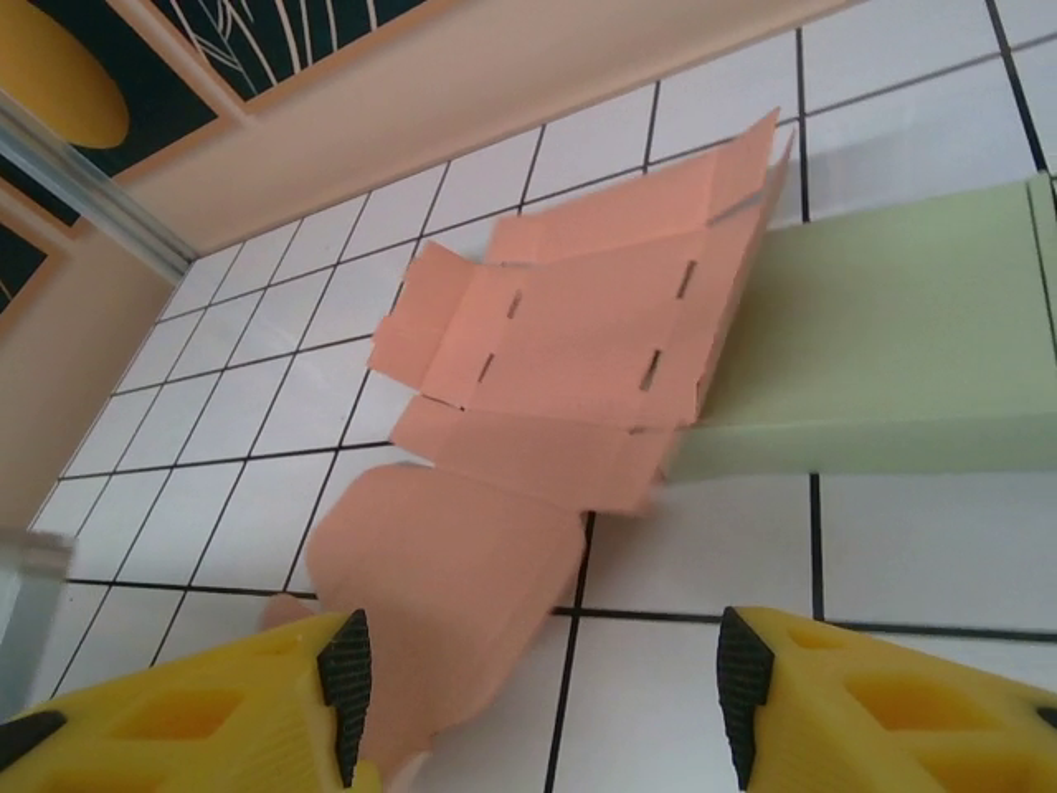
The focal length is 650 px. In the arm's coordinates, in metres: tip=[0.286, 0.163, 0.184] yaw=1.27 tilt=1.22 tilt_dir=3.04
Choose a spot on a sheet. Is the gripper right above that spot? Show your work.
Sheet: pixel (578, 347)
Where the gripper would land: below the image
Error right in the image ~ -0.051 m
Error up in the image ~ 0.205 m
Image right, in the arm's axes = (cos(yaw), sin(yaw)) = (cos(1.27), sin(1.27)) = (0.296, 0.955)
Image up, in the arm's axes = (-sin(yaw), cos(yaw)) = (-0.955, 0.296)
Move = error right * image right + error up * image up = -0.051 * (0.296, 0.955) + 0.205 * (-0.955, 0.296) = (-0.211, 0.012) m
Target = tip + move = (0.286, 0.163) + (-0.211, 0.012) = (0.075, 0.175) m
Distance to move = sqrt((-0.211)**2 + 0.012**2) = 0.211 m
Lined up (within 0.02 m)? 0.211 >= 0.02, so no
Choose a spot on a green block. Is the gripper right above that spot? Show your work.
Green block: pixel (892, 347)
Where the gripper would land: below the image
Error right in the image ~ 0.076 m
Error up in the image ~ 0.133 m
Image right, in the arm's axes = (cos(yaw), sin(yaw)) = (cos(1.27), sin(1.27)) = (0.296, 0.955)
Image up, in the arm's axes = (-sin(yaw), cos(yaw)) = (-0.955, 0.296)
Move = error right * image right + error up * image up = 0.076 * (0.296, 0.955) + 0.133 * (-0.955, 0.296) = (-0.105, 0.112) m
Target = tip + move = (0.286, 0.163) + (-0.105, 0.112) = (0.181, 0.275) m
Distance to move = sqrt((-0.105)**2 + 0.112**2) = 0.154 m
Lined up (within 0.02 m)? 0.154 >= 0.02, so no
